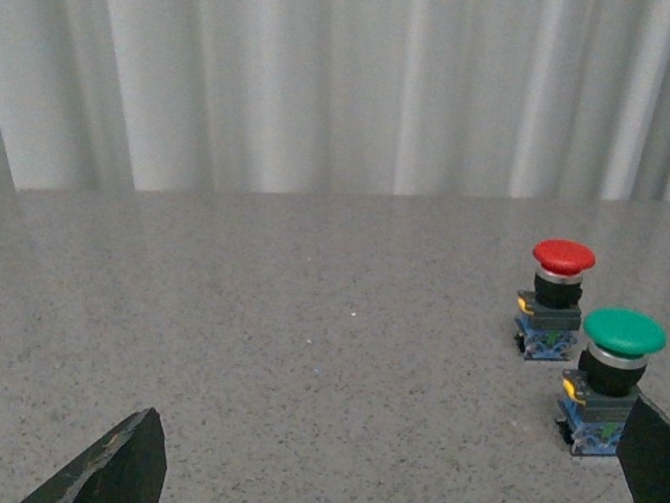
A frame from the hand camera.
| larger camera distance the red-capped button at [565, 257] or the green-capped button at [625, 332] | the red-capped button |
